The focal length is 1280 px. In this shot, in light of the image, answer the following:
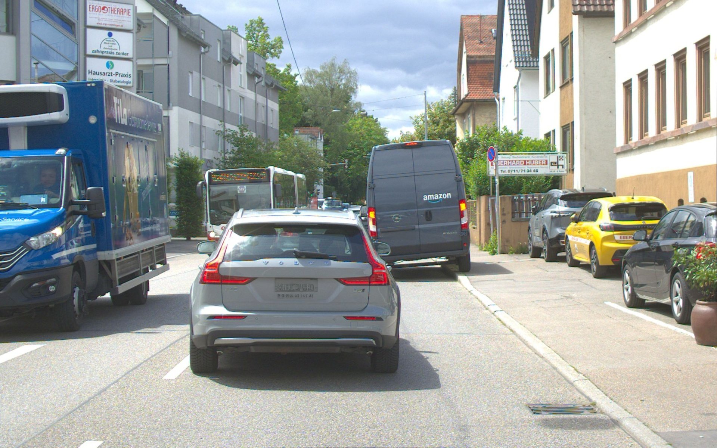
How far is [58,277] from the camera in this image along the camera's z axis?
14984 millimetres

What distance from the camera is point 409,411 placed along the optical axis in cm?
960

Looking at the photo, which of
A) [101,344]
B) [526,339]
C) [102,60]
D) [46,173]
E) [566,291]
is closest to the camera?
[101,344]

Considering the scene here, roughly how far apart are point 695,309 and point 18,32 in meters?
36.6

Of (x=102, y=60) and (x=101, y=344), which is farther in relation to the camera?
(x=102, y=60)

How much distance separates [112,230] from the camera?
17136 mm

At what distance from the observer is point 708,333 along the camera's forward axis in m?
12.9

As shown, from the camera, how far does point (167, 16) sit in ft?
234

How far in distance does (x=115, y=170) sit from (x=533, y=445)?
399 inches

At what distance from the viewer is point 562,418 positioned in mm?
9402

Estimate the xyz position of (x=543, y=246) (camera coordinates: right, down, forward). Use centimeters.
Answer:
(450, 66, 3075)

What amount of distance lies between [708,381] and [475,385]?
1.95 meters

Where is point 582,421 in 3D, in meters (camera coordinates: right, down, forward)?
(1.64, 1.45, 9.26)

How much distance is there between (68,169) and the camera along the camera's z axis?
1680 cm

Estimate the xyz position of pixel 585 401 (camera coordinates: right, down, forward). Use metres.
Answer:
(1.82, 1.44, 10.19)

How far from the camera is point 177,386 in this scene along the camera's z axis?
425 inches

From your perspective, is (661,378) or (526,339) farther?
(526,339)

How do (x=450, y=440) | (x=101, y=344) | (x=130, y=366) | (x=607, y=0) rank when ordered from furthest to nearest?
1. (x=607, y=0)
2. (x=101, y=344)
3. (x=130, y=366)
4. (x=450, y=440)

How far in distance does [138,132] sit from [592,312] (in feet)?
22.7

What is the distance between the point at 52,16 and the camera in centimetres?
4686

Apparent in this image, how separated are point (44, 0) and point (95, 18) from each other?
210 cm

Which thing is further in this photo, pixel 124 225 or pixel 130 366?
pixel 124 225

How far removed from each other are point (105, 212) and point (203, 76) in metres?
58.4
